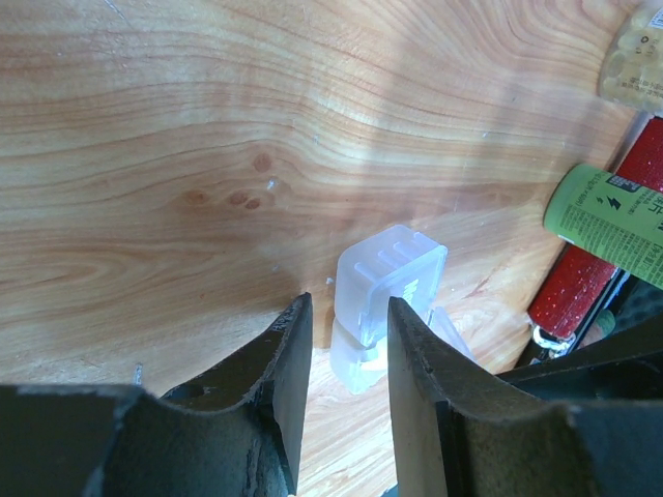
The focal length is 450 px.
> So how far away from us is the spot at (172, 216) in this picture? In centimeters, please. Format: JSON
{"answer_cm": 10.4}
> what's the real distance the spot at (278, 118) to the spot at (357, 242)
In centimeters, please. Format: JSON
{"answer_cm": 6.2}
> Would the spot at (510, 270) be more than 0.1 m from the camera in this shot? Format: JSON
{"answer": true}
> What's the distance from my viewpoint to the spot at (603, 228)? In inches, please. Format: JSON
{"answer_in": 10.2}
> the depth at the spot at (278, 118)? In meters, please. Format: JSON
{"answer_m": 0.110}
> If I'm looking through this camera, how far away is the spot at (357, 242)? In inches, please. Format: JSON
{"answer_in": 6.3}
